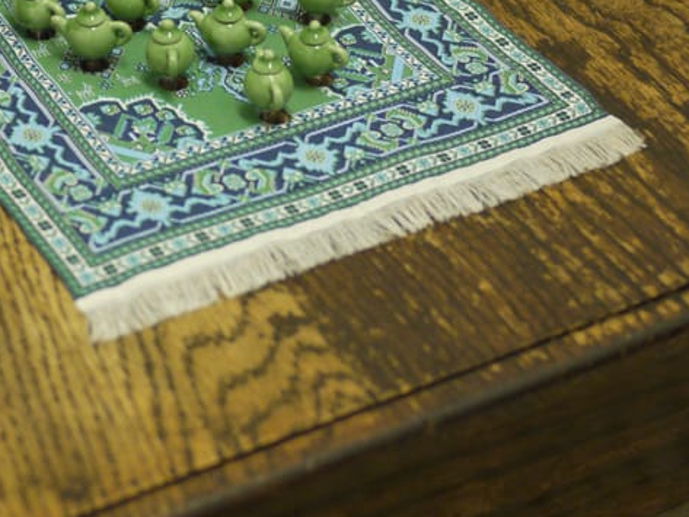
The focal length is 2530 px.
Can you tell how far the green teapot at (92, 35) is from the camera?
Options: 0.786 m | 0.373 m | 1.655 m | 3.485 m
0.786 m
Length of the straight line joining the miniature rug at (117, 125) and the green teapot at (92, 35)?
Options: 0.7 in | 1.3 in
1.3 in
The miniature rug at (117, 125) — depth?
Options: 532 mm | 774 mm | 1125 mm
774 mm
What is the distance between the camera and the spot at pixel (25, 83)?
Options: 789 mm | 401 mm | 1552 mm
789 mm
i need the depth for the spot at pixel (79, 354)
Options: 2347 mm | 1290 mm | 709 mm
709 mm
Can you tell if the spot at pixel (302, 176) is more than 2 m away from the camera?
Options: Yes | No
No
